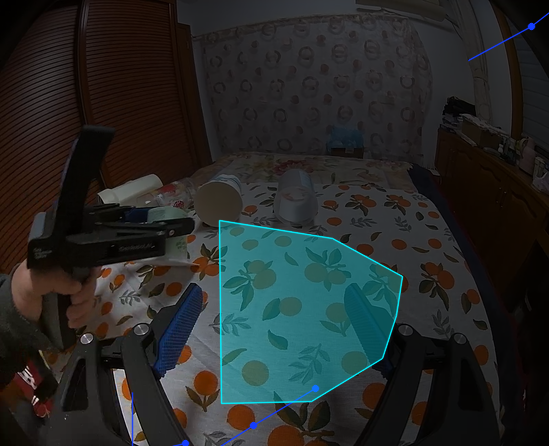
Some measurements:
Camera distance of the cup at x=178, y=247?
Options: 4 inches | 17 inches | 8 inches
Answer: 8 inches
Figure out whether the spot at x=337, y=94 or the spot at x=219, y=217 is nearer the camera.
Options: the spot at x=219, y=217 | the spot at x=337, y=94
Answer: the spot at x=219, y=217
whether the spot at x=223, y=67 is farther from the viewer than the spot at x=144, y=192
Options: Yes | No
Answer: Yes
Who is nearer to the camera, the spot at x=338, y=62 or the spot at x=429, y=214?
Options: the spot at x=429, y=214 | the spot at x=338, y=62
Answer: the spot at x=429, y=214
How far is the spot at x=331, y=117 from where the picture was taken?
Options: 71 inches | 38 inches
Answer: 71 inches
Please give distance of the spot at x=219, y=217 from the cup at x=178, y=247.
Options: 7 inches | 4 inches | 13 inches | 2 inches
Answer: 4 inches
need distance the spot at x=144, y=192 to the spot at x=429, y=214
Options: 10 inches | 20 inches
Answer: 20 inches
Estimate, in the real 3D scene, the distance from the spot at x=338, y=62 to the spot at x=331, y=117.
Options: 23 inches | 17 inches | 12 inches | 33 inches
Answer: 23 inches
